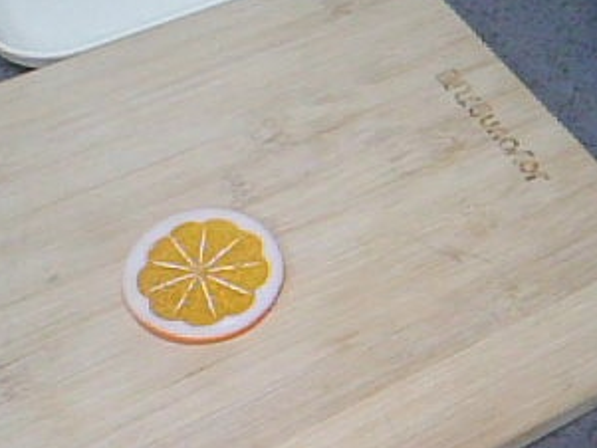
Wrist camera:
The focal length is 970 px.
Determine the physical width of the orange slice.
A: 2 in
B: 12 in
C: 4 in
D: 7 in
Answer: A
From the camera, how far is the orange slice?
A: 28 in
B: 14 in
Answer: B
